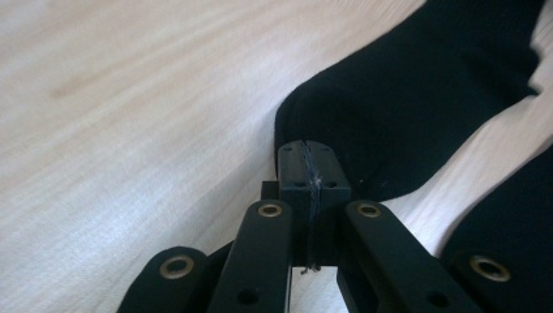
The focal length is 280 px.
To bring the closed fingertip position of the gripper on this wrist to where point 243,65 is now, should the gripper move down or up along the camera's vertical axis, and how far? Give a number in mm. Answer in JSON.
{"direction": "up", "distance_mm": 59}

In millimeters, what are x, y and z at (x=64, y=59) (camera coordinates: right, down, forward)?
(-114, -52, 151)

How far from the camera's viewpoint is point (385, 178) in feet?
0.44

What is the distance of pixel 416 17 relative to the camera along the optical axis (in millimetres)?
188

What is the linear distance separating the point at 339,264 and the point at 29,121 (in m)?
0.16

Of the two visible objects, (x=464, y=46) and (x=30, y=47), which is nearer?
(x=30, y=47)

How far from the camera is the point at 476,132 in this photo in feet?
0.53

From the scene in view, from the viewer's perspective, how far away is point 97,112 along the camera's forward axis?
5.56 inches

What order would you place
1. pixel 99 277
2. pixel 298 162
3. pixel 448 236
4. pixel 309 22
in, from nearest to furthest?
1. pixel 298 162
2. pixel 99 277
3. pixel 448 236
4. pixel 309 22

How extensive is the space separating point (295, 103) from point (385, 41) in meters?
0.08

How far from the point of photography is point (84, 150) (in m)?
0.13

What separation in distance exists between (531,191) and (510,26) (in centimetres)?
11.8

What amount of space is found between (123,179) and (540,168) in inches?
8.52

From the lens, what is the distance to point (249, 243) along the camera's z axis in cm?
6.2

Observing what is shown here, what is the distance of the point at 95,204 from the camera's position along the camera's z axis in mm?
125

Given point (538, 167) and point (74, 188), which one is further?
point (538, 167)

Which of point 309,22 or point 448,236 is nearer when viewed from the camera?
point 448,236

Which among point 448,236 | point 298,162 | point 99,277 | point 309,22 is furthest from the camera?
point 309,22

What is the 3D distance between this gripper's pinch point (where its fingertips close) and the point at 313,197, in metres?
0.03

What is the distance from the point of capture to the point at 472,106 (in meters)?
0.17

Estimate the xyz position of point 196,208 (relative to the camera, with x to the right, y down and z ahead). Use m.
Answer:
(-0.037, 0.023, 0.129)

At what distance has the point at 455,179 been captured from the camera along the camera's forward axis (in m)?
0.15

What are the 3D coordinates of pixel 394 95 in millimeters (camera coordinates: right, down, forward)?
(68, -35, 163)

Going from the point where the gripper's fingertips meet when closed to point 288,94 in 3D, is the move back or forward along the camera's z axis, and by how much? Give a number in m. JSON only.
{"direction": "forward", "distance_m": 0.043}

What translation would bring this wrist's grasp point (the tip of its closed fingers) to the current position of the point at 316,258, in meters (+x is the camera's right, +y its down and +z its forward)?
(0.002, 0.023, -0.029)

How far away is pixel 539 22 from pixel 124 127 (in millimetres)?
282

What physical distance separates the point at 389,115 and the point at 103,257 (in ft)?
0.50
